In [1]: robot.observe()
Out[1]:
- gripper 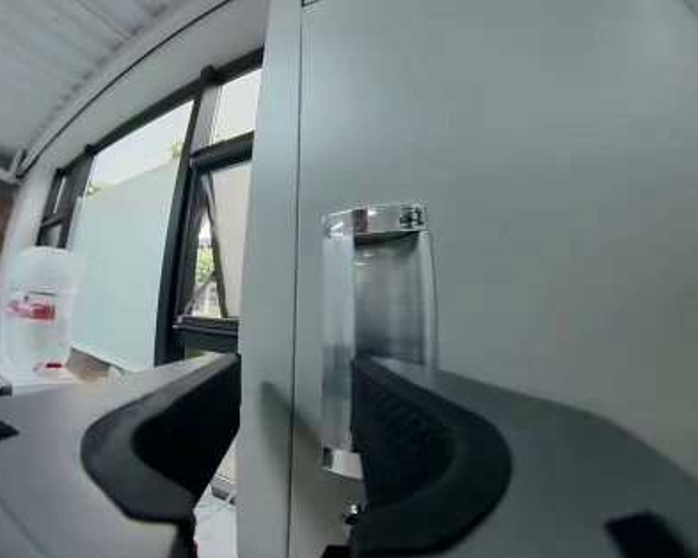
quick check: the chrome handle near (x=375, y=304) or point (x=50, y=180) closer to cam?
The chrome handle near (x=375, y=304).
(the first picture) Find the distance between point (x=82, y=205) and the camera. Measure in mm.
1533 mm.
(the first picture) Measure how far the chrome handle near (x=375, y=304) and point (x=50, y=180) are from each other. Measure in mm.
3829 mm.
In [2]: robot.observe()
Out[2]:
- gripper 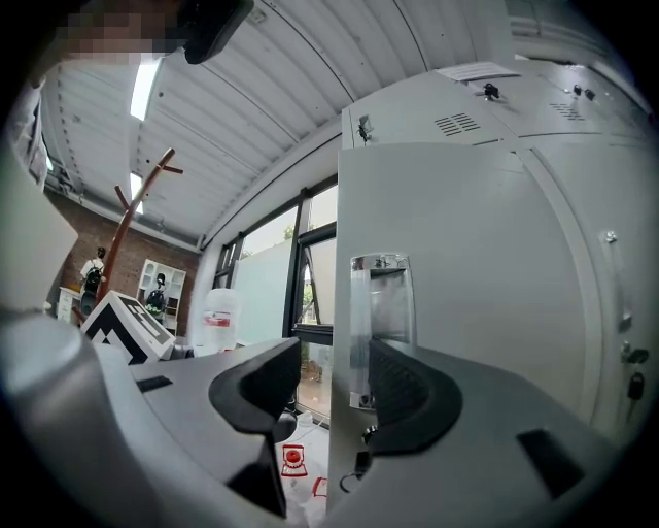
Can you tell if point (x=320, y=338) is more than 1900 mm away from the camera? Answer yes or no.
No.
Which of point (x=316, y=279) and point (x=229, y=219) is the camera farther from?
Point (x=229, y=219).
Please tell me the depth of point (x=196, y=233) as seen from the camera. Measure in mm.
3040 mm.
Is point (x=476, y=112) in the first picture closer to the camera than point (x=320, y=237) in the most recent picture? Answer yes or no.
Yes.
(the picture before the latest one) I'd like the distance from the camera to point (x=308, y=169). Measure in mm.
118 mm.
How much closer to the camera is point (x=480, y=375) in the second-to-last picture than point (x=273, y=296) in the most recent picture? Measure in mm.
1444 mm.
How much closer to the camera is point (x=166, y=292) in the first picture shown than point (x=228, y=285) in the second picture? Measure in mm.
1317 mm.
